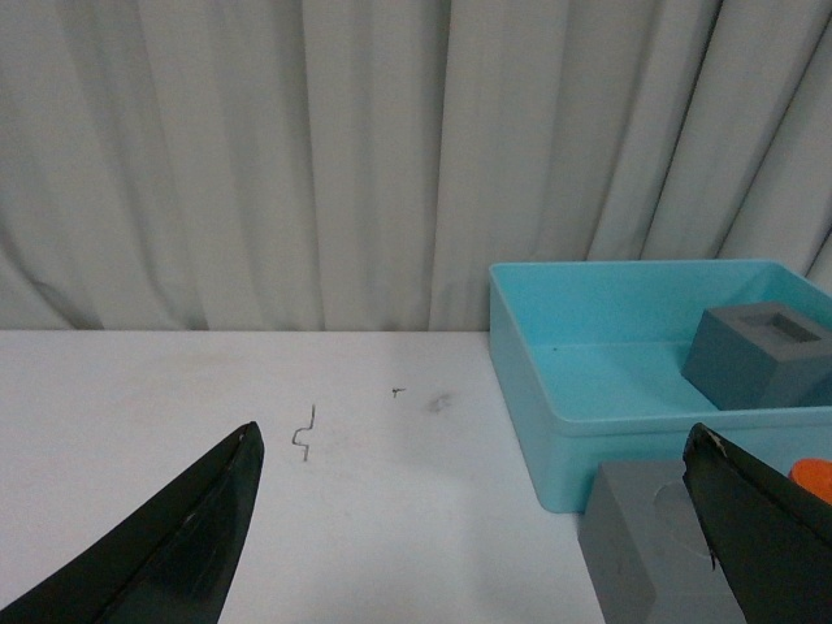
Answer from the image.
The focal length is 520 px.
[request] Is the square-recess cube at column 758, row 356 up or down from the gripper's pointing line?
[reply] Down
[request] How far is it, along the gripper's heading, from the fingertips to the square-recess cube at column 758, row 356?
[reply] 289 mm
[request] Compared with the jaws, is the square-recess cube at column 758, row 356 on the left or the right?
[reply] Right
